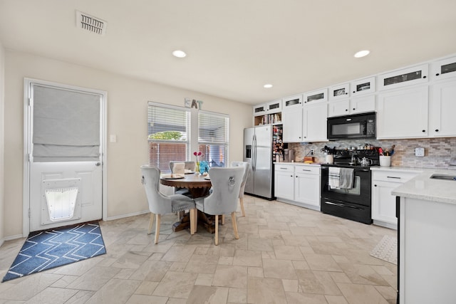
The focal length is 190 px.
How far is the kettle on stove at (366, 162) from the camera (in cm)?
332.5
